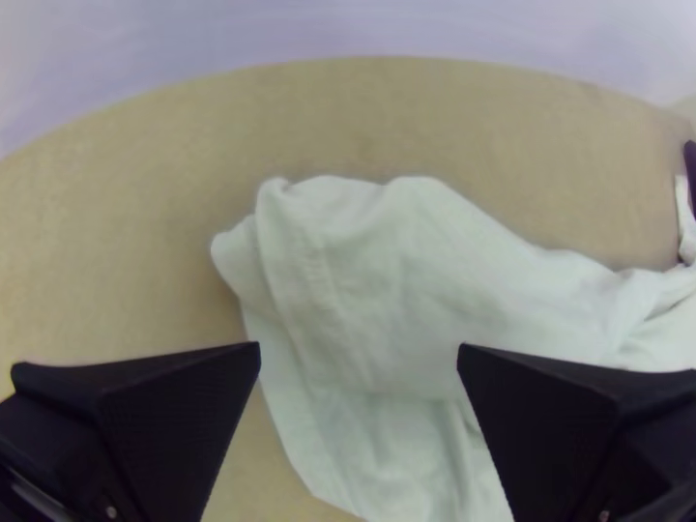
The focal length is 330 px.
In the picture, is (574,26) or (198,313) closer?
(198,313)

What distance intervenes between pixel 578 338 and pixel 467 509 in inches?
4.73

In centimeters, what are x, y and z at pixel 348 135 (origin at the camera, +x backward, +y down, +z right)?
(-17.8, -7.0, 0.0)

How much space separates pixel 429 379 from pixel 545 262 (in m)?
0.106

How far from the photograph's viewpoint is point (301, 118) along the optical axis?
17.3 centimetres

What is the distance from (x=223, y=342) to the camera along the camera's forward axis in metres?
0.147

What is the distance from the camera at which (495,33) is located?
32.6 cm

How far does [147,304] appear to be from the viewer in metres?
0.140

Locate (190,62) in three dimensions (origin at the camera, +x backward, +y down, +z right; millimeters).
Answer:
(-265, -199, -159)

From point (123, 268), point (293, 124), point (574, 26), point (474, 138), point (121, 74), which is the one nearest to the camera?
point (123, 268)

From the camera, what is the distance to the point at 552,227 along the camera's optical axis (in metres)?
0.205

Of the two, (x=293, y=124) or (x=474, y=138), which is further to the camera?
(x=474, y=138)

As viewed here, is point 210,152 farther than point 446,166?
No

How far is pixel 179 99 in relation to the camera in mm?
159

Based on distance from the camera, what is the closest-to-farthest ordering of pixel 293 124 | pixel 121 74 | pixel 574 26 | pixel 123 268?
pixel 123 268
pixel 293 124
pixel 121 74
pixel 574 26

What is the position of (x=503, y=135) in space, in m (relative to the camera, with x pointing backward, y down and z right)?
(-0.207, -0.090, 0.109)

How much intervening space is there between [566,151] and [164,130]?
0.293m

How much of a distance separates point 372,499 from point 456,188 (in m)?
0.180

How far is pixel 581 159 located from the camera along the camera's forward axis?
22.9 centimetres

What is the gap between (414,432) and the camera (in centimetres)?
15.3

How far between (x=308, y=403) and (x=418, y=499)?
79mm

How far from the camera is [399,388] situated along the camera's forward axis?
6.12 inches

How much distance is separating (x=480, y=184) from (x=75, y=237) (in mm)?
240
